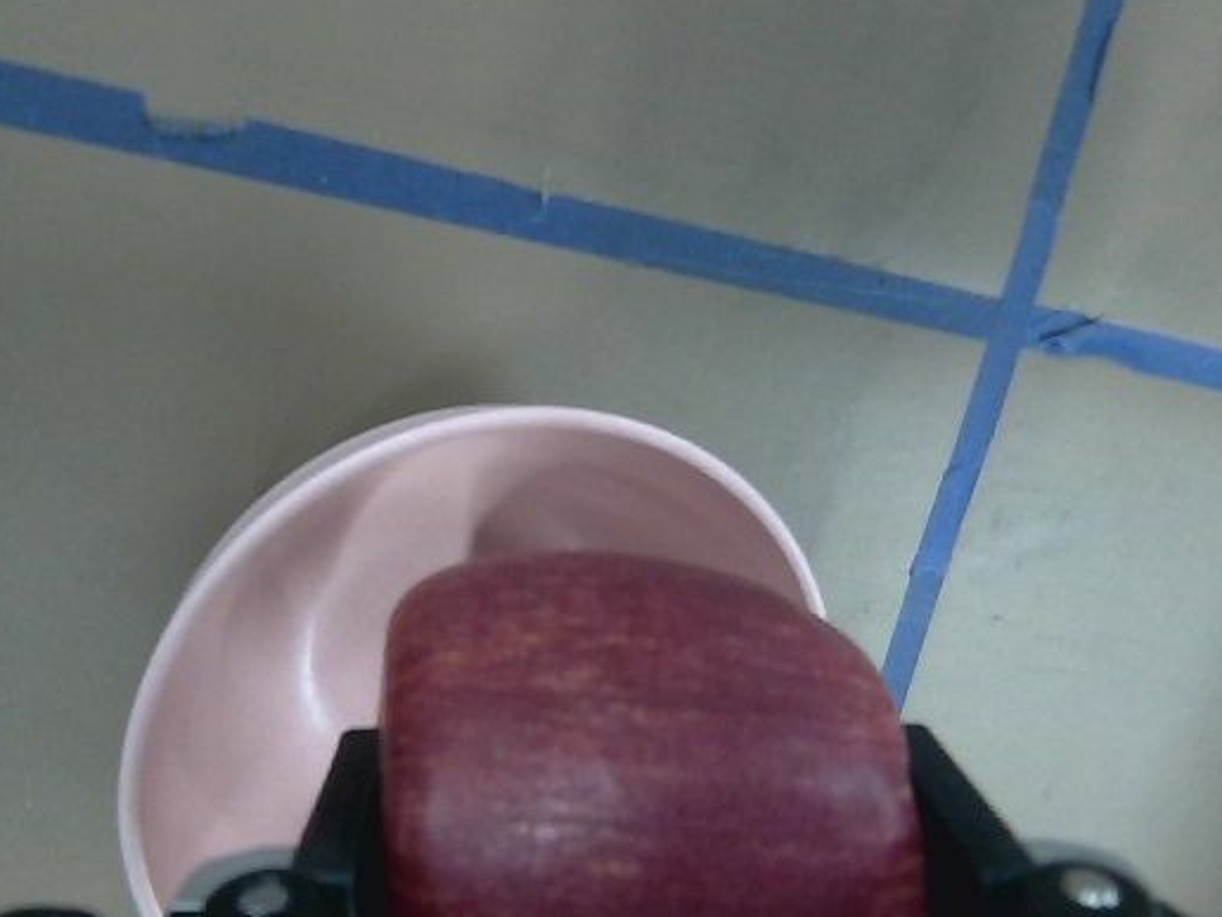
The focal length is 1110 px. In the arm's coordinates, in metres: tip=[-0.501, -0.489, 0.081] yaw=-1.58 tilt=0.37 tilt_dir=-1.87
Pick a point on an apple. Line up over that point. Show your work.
Apple: at (654, 828)
Spot straight below the gripper: (634, 784)
Gap right in the image ≈ -0.013 m
Gap up in the image ≈ 0.018 m, after correcting for the viewing angle (in raw pixels, the point is below the landing spot)
Image right, in the arm's axes = (cos(yaw), sin(yaw)) = (cos(-1.58), sin(-1.58)) = (-0.009, -1.000)
Image up, in the arm's axes = (-sin(yaw), cos(yaw)) = (1.000, -0.009)
Move = gap right × image right + gap up × image up = -0.013 × (-0.009, -1.000) + 0.018 × (1.000, -0.009) = (0.018, 0.013) m
New position = tip + move = (-0.501, -0.489) + (0.018, 0.013) = (-0.483, -0.476) m
Distance to move = √(0.018² + 0.013²) = 0.022 m
Lined up before moving (within 0.02 m)? 0.022 ≥ 0.02, so no
